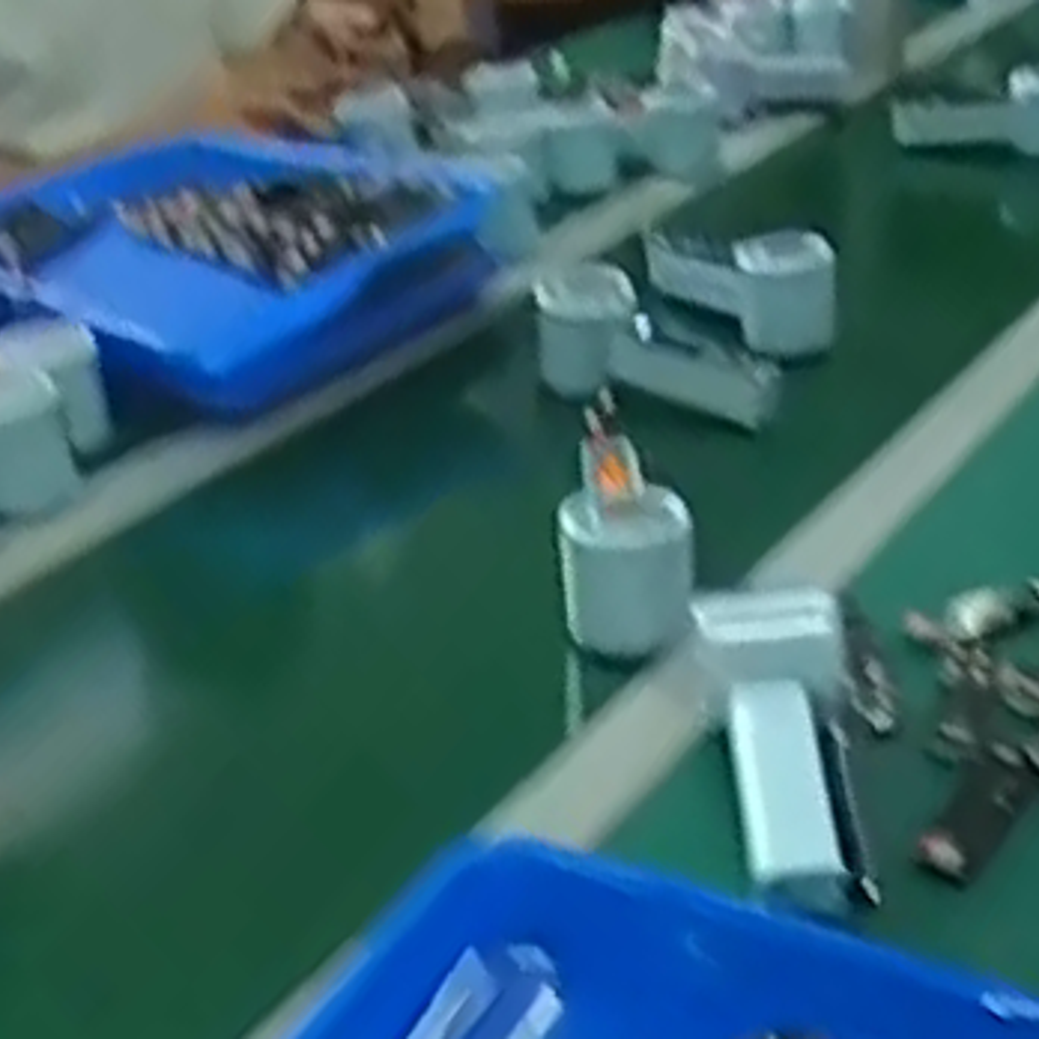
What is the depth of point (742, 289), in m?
1.073
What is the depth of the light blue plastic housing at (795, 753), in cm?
66.2
